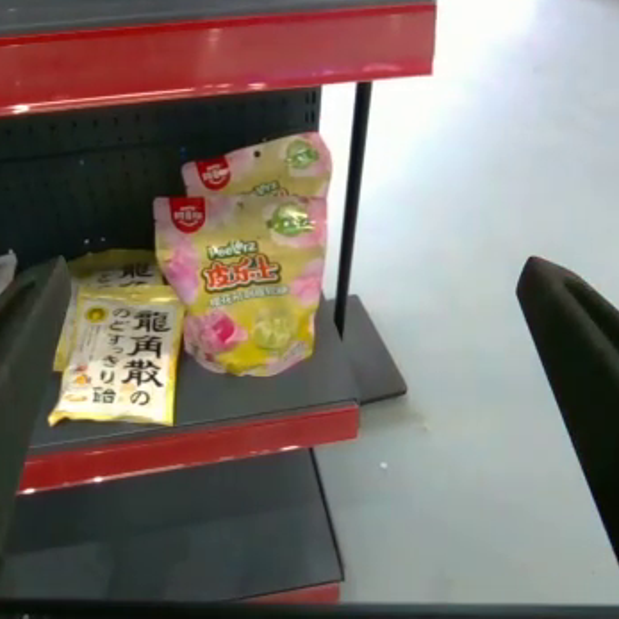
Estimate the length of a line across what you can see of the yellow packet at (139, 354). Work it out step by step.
True size ~ 12.0 cm
Opposite edges: (70, 354), (177, 354)
Apparent size = 177 - 70 = 107 px
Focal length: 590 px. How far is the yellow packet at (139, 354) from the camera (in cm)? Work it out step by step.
Depth = focal length * true size / apparent size = 590 * 12.0 / 107 = 66.2 cm
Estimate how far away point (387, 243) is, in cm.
151.1
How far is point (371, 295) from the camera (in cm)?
139.2
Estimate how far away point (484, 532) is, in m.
1.010
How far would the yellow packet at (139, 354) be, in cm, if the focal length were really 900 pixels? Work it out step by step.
Depth = focal length * true size / apparent size = 900 * 12.0 / 107 = 100.9 cm
